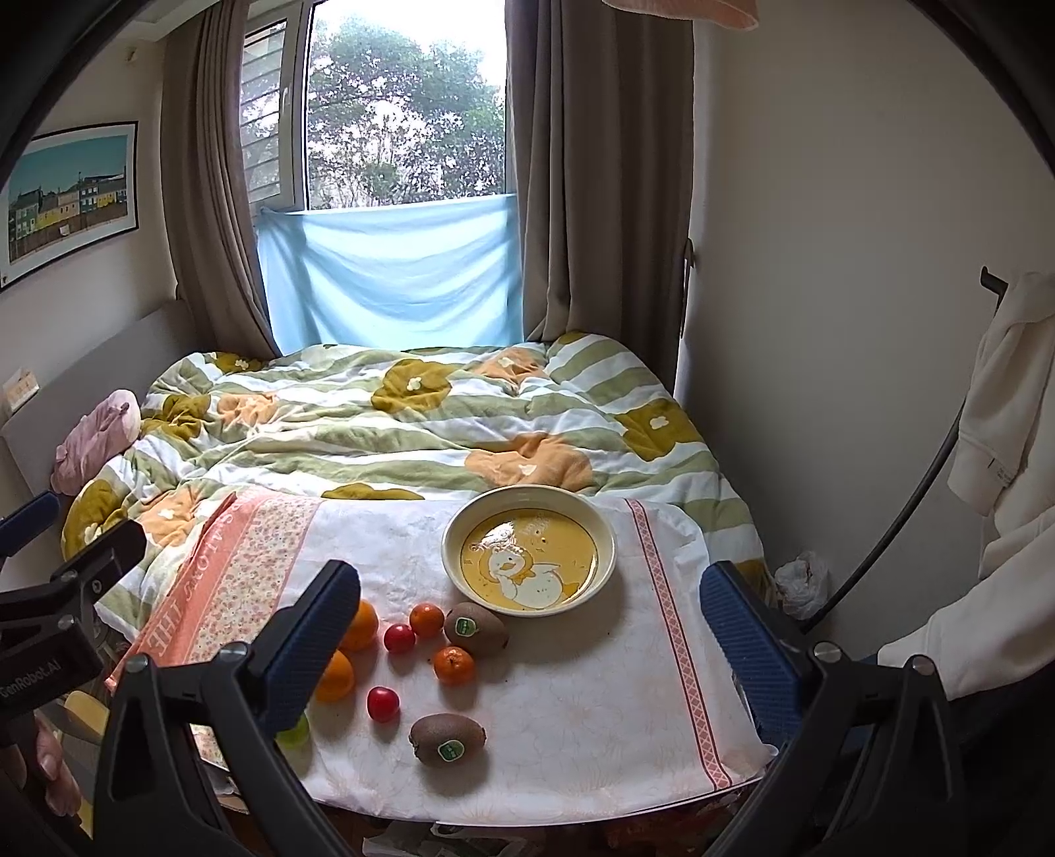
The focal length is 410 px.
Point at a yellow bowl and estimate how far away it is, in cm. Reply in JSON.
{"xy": [518, 498], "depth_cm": 53.1}
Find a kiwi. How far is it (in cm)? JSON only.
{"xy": [445, 739], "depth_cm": 25.9}
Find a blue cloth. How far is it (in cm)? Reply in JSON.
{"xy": [422, 275], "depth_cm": 150.6}
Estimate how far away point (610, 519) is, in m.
0.527
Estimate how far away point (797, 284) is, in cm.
76.3
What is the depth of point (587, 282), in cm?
126.0
